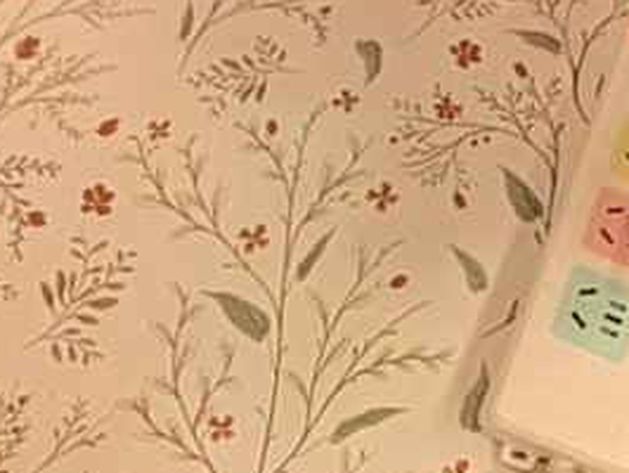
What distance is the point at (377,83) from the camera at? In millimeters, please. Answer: 397
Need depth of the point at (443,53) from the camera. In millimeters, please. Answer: 404
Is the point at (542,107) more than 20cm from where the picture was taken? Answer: Yes
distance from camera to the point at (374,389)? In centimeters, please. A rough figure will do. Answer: 34
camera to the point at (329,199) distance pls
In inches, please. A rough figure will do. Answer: 15
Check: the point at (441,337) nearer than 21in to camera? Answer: Yes
